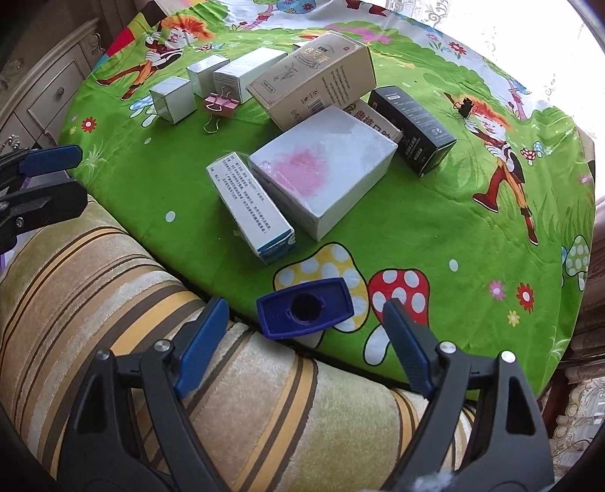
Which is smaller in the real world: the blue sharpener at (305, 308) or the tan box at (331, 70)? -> blue sharpener
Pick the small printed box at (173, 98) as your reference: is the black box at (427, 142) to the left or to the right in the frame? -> right
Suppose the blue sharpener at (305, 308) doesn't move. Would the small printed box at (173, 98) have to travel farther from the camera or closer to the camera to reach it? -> closer
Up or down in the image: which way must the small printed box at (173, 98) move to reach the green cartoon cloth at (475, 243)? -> down
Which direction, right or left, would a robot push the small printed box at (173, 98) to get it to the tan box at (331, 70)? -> right
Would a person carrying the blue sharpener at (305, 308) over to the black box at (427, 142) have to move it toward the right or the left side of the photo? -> right
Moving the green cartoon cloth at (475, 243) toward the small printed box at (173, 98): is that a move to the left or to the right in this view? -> left
